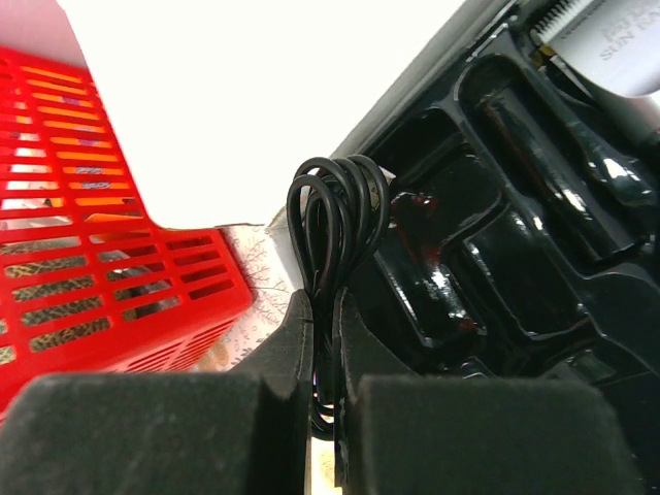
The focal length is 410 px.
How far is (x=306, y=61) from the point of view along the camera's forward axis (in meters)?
0.183

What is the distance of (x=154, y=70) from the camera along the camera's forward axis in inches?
9.25

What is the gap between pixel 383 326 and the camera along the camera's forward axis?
0.698ft

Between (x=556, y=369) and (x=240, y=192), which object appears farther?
(x=240, y=192)

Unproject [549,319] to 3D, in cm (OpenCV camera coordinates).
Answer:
(9.0, 2.8, 16.6)

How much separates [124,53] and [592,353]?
0.898 feet

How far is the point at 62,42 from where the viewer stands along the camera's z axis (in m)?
0.316

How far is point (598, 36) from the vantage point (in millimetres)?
123

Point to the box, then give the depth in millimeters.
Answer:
(93,237), 272 millimeters

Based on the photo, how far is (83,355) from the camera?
0.750 feet

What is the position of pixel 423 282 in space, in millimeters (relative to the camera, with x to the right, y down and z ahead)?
(47, 15, 206)

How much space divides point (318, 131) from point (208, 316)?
0.174 metres

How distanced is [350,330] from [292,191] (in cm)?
5.3

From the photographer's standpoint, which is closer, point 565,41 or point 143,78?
point 565,41

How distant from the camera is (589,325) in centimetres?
13.8

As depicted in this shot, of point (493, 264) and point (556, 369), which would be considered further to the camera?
point (493, 264)

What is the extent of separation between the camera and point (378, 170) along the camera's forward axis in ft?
0.430

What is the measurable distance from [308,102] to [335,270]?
0.094 metres
